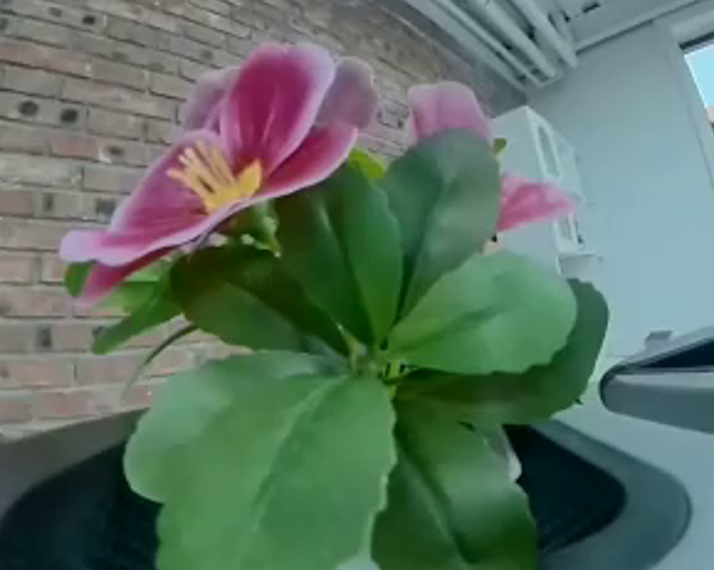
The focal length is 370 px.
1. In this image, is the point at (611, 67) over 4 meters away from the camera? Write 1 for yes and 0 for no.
0
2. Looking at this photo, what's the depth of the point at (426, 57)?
The point at (426, 57) sits 1.5 meters from the camera.
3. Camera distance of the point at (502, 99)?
The depth of the point at (502, 99) is 2.1 meters.
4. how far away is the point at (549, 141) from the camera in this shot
Relative to the camera, the point at (549, 141) sits at a depth of 1.6 meters.
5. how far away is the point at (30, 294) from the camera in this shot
The point at (30, 294) sits 0.5 meters from the camera.
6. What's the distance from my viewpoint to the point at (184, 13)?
The depth of the point at (184, 13) is 0.7 meters.
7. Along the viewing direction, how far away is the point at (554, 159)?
As far as I can tell, the point at (554, 159) is 1.6 meters from the camera.
